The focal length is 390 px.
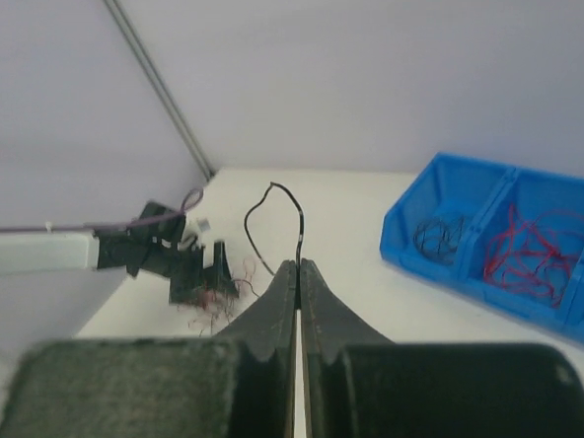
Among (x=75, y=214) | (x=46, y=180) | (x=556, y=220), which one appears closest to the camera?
(x=556, y=220)

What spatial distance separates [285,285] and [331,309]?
23 millimetres

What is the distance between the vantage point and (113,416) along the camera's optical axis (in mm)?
30

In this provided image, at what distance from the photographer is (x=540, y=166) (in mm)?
764

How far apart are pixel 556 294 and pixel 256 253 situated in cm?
58.3

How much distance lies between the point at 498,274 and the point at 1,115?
3.313 feet

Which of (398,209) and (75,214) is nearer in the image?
(398,209)

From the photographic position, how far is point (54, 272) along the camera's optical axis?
3.028 ft

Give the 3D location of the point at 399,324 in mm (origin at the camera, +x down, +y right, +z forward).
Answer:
(178, 182, 646)

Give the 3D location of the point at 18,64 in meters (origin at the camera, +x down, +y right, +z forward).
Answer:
(-0.323, -0.572, 0.812)

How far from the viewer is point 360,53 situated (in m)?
0.775

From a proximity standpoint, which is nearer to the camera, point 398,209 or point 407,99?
point 398,209

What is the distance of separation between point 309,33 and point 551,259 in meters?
0.628

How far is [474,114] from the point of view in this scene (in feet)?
2.473

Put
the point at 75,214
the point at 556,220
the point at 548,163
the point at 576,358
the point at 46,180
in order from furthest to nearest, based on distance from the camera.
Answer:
1. the point at 75,214
2. the point at 46,180
3. the point at 548,163
4. the point at 556,220
5. the point at 576,358

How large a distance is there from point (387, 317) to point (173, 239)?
0.396 metres

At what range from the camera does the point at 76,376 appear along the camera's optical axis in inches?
1.27

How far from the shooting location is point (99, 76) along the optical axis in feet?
3.141

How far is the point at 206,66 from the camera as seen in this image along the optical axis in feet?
3.221

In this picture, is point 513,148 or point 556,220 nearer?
point 556,220

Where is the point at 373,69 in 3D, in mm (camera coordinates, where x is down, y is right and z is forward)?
(-307, 168, 786)

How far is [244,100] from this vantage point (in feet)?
3.298

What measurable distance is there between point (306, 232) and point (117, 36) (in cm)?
69.4
